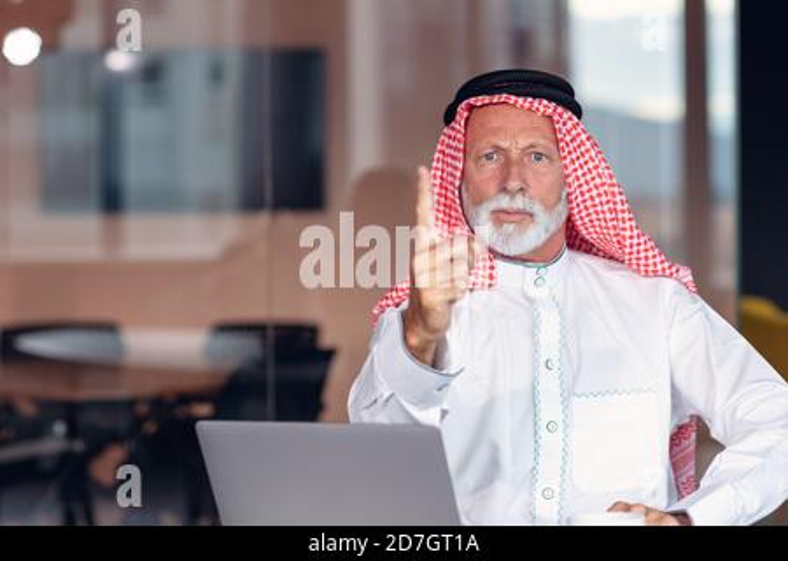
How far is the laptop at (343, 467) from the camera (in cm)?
474.8
